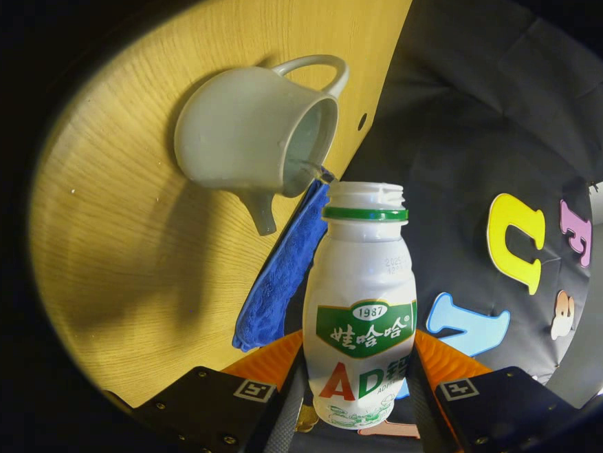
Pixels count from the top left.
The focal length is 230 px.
Operator: Find the distance between the spot at <475, 342> and the camera. Answer in a sentence.
Robot: The estimated depth of the spot at <475, 342> from the camera is 13.9 inches.
Operator: Checking: how far is the spot at <366, 261> from my camera right now? Answer in a sentence.
Robot: Measured from the camera, the spot at <366, 261> is 3.2 inches away.
Operator: I wonder if the spot at <174, 309> is further away from the camera than the spot at <333, 222>. Reply YES or NO.
Robot: YES.
Operator: Find the distance between the spot at <357, 316> and the camera. Answer in a sentence.
Robot: Looking through the camera, the spot at <357, 316> is about 2.9 inches away.
Operator: distance camera the spot at <368, 211>
Answer in a sentence.
Robot: The depth of the spot at <368, 211> is 3.2 inches.
Operator: Camera-to-spot at <456, 360> range? Answer in a sentence.
Robot: The distance from the camera to the spot at <456, 360> is 2.7 inches.
